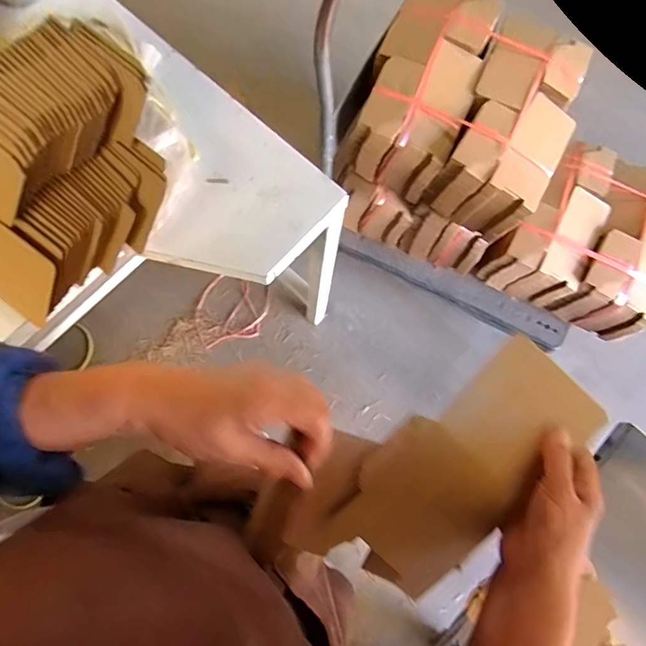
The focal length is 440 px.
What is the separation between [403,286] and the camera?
1.297 metres

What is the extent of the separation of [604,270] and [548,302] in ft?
0.495

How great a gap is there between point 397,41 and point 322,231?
0.511 m

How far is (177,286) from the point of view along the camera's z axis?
1315 millimetres

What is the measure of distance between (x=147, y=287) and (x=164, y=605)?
1202 millimetres

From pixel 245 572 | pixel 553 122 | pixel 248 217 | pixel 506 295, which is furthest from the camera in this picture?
pixel 506 295

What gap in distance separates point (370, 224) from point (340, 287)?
26.4 centimetres

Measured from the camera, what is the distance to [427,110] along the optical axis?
2.880 ft

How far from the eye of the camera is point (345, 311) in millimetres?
1338

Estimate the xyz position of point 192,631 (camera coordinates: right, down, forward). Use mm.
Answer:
(-61, 144, 204)

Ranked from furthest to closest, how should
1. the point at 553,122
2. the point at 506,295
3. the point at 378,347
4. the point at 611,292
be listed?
the point at 378,347 → the point at 506,295 → the point at 611,292 → the point at 553,122

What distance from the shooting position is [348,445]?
38.0cm

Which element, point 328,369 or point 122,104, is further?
point 328,369

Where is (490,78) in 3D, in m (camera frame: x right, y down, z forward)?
(0.329, -0.481, 0.871)

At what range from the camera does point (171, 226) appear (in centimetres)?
62.3

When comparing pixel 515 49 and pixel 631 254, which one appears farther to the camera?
pixel 631 254

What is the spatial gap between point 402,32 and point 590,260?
64.5 centimetres

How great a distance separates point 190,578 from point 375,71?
3.141 feet

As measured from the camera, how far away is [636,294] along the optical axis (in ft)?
3.186

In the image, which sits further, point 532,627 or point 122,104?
point 122,104

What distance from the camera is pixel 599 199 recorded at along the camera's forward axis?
3.372 ft

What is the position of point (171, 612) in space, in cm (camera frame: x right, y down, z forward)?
(-7.1, 13.6, 20.6)

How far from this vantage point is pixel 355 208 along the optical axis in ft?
3.604
